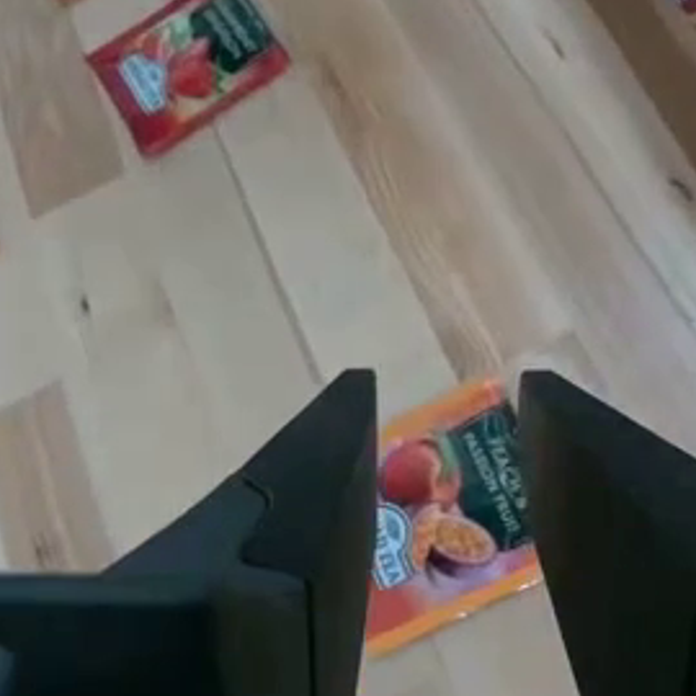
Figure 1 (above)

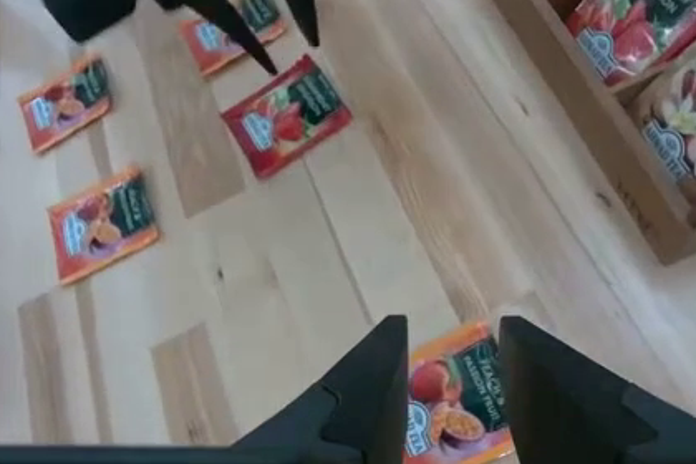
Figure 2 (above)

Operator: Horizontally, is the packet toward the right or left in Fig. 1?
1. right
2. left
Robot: 1. right
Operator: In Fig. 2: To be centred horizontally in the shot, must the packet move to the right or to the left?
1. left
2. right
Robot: 1. left
